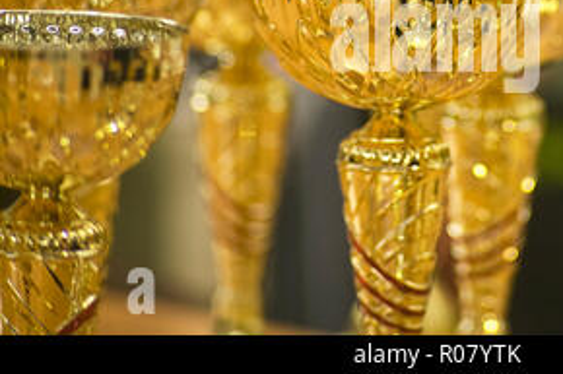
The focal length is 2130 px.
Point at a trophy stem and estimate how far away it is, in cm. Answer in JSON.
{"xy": [241, 181], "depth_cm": 106.2}
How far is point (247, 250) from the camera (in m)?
1.071
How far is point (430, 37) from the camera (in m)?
0.810
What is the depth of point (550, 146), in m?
1.410
